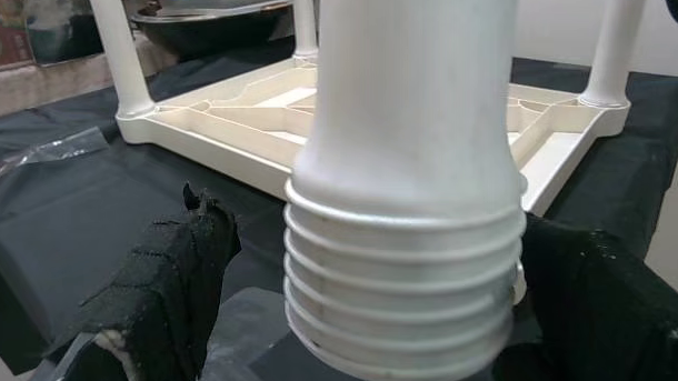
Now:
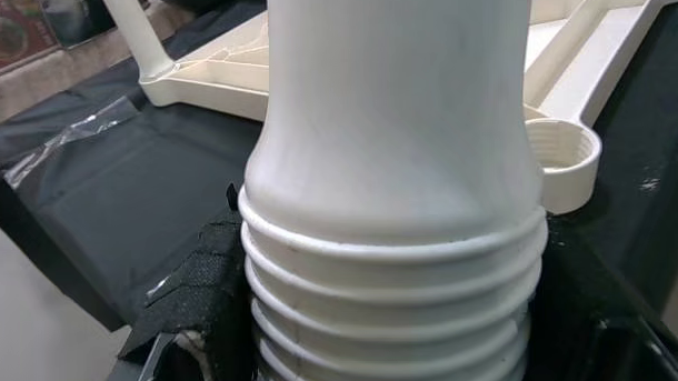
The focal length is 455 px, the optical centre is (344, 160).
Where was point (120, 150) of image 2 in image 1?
[83, 180]
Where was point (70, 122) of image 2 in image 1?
[34, 143]
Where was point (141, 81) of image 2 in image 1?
[118, 116]
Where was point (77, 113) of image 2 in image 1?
[42, 135]
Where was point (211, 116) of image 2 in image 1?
[182, 162]
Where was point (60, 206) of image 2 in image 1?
[10, 227]
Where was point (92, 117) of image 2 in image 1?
[59, 142]
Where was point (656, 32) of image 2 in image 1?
[589, 159]
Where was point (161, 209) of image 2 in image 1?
[119, 247]
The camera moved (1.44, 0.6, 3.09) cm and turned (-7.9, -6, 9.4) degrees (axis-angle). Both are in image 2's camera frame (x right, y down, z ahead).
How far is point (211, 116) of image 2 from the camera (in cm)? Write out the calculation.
Same point in image 1: (182, 162)
Lens distortion: small
Without the rotation = (182, 162) rotated by (7.9, 6, -9.4) degrees = (230, 122)
Disparity in x = 230 − 211 = 19 px
Pixels from centre = 230 − 344 = -114 px
Depth = (focal length × move right − pixels from centre × move ahead) ÷ disparity = (455 × 1.44 − (-114) × 3.09) ÷ 19 = (655.2 − (-352.26)) ÷ 19 = 1007.46 ÷ 19 = 53.0 cm
